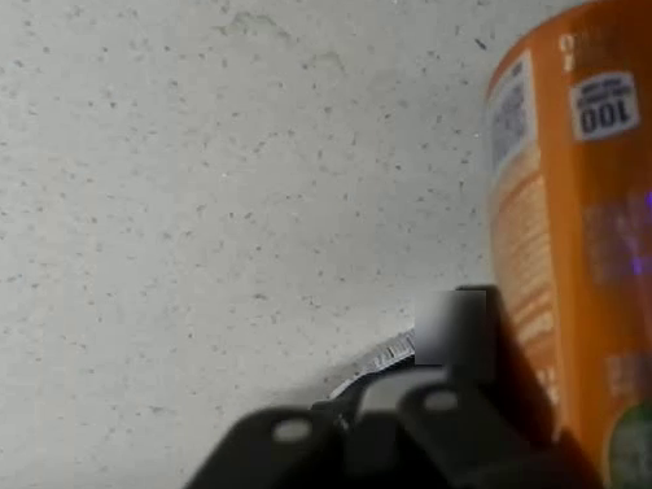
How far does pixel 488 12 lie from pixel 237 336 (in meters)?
0.209

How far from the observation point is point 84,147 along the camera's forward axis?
412 mm

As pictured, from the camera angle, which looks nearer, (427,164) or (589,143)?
(589,143)

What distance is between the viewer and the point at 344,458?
118 mm

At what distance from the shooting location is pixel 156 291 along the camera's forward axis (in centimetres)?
46.4

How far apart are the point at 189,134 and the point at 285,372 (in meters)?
0.150

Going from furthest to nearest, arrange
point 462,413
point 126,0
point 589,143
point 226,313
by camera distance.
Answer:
point 226,313 → point 126,0 → point 589,143 → point 462,413

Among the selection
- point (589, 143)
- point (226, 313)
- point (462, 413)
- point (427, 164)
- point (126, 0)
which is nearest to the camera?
point (462, 413)

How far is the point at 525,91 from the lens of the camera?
163 mm

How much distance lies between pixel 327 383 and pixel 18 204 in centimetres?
17.4

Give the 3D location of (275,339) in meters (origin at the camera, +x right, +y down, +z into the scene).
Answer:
(-0.024, 0.047, 0.483)

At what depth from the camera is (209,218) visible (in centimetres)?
43.5

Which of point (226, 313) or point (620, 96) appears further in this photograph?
point (226, 313)

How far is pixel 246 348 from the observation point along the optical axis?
488 millimetres

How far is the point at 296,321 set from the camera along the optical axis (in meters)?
0.475

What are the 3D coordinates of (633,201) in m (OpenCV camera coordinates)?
(0.046, -0.006, 0.135)

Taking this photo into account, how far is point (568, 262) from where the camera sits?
0.137 metres

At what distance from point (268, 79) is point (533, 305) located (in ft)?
0.867

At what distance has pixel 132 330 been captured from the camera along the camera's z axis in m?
0.481

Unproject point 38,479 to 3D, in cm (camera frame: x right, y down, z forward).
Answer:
(-15.5, 12.9, 55.6)

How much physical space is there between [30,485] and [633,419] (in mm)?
497

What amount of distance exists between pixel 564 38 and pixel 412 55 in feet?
0.720

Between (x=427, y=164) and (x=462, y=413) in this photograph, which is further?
(x=427, y=164)
